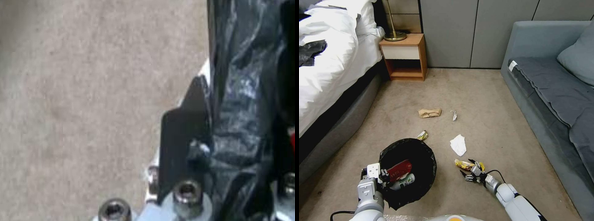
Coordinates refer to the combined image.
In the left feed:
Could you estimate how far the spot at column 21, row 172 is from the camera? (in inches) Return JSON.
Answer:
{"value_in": 20.0}
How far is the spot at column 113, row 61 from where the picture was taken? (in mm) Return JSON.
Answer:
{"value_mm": 545}
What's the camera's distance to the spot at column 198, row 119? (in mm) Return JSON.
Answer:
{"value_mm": 122}
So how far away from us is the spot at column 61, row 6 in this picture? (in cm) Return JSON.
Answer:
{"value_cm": 61.2}
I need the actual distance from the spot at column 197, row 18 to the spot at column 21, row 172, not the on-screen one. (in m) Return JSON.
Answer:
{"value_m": 0.302}
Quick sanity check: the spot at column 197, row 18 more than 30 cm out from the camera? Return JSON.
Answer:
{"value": true}
